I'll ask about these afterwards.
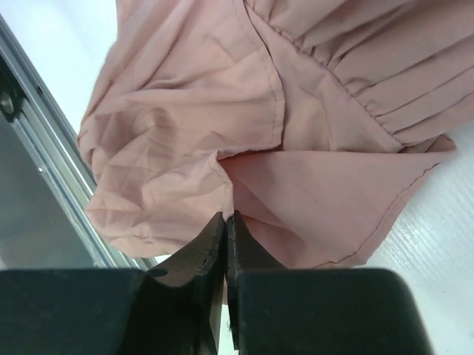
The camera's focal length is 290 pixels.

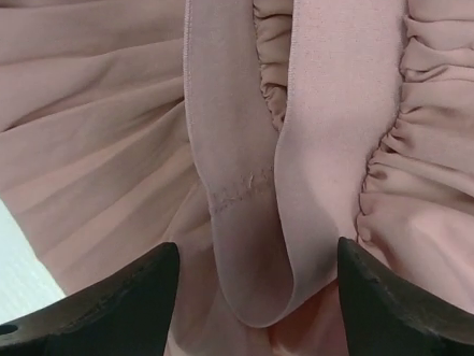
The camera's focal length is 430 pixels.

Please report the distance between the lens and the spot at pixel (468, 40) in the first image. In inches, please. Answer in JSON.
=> {"estimate_in": 4.3}
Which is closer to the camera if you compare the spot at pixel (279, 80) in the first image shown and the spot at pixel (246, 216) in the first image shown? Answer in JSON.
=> {"estimate": "spot at pixel (279, 80) in the first image shown"}
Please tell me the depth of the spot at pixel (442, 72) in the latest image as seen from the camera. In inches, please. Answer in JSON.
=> {"estimate_in": 5.0}
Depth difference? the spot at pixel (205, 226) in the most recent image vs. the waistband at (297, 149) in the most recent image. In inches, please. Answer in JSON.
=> {"estimate_in": 1.2}
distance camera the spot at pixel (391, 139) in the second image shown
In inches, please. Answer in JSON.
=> {"estimate_in": 5.5}
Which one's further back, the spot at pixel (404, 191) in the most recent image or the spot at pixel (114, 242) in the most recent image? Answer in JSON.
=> {"estimate": "spot at pixel (114, 242) in the most recent image"}
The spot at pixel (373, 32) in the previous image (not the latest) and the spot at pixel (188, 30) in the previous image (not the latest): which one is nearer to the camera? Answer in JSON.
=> {"estimate": "spot at pixel (373, 32) in the previous image (not the latest)"}
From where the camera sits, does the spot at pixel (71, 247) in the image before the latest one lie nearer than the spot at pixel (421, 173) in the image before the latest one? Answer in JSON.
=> {"estimate": false}
